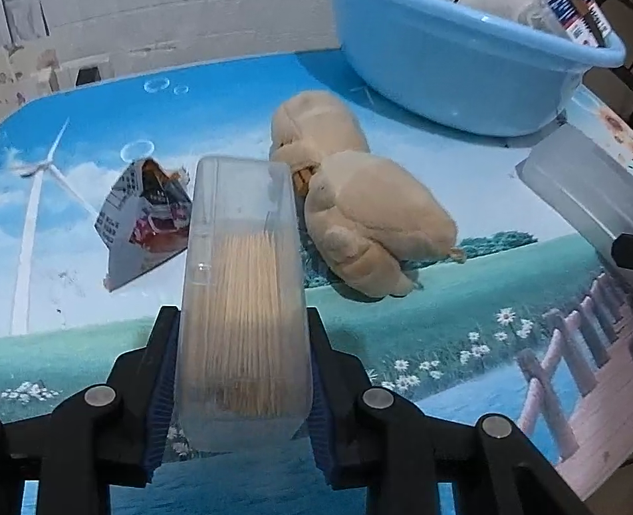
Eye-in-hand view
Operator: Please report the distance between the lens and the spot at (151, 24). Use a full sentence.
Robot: The spot at (151, 24) is at a depth of 61.1 cm.
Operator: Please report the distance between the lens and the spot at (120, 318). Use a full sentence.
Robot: The spot at (120, 318) is at a depth of 15.6 cm.
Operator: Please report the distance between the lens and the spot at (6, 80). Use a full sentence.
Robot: The spot at (6, 80) is at a depth of 57.4 cm.
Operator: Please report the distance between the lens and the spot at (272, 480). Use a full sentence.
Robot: The spot at (272, 480) is at a depth of 12.7 cm.
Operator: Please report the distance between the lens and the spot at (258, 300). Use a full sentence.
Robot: The spot at (258, 300) is at a depth of 11.7 cm.
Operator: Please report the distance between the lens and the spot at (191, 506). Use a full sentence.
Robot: The spot at (191, 506) is at a depth of 11.7 cm.
